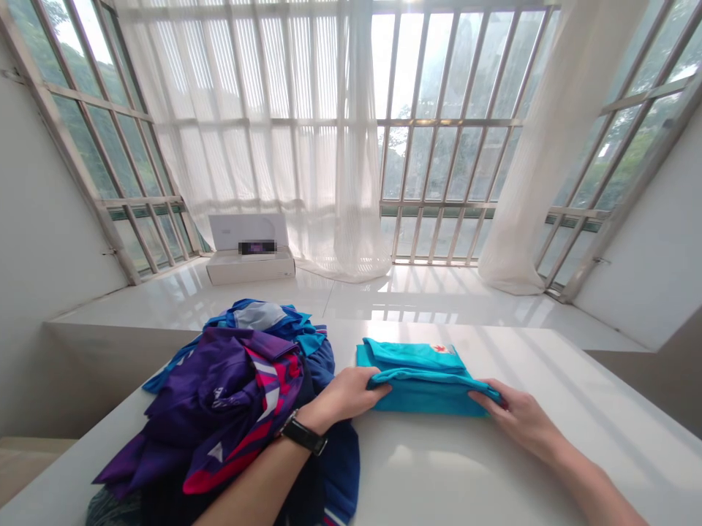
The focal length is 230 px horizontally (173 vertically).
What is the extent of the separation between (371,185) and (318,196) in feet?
0.807

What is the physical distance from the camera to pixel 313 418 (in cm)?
29.0

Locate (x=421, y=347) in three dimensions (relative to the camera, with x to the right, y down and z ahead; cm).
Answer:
(15.2, 23.9, 48.7)

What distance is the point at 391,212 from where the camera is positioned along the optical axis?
3.740 feet

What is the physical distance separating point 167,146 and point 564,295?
1791 millimetres

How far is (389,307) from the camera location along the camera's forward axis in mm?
1458

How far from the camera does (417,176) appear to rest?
108.9 cm

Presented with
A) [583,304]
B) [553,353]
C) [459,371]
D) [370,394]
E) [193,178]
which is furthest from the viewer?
[193,178]

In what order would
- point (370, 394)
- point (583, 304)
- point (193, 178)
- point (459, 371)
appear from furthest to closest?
1. point (193, 178)
2. point (583, 304)
3. point (459, 371)
4. point (370, 394)

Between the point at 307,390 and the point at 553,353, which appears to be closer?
the point at 307,390

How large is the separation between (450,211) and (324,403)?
1.133 metres

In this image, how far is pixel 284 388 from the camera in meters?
0.346

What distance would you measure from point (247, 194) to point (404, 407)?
120.6 cm

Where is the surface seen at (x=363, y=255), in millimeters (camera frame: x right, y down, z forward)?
(62, -46, 1123)

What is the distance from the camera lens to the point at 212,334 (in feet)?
1.341

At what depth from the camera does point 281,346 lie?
0.366 metres

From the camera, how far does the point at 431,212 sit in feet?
3.667

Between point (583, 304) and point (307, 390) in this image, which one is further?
point (583, 304)

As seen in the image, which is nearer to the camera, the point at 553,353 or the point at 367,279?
the point at 553,353

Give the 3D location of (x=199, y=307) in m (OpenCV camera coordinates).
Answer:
(-1.000, 0.384, 1.505)

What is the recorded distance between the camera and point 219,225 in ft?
3.611

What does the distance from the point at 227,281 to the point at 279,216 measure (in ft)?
1.542

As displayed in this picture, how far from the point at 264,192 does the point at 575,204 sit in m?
1.293
